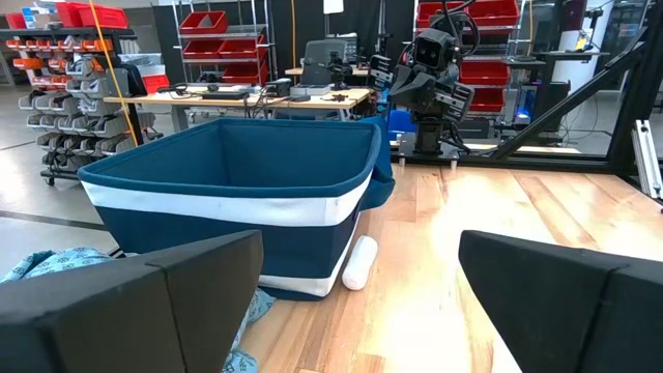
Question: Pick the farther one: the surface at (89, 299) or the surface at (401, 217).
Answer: The more distant is the surface at (401, 217).

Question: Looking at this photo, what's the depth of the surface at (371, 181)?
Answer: It's 414 mm away.

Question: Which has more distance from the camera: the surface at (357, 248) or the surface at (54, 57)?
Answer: I think the surface at (54, 57).

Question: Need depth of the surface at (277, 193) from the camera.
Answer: Its depth is about 280 mm.

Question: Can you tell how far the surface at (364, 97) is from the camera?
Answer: 2128 mm or so.

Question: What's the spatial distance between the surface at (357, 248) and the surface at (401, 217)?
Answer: Best guess: 143 mm.

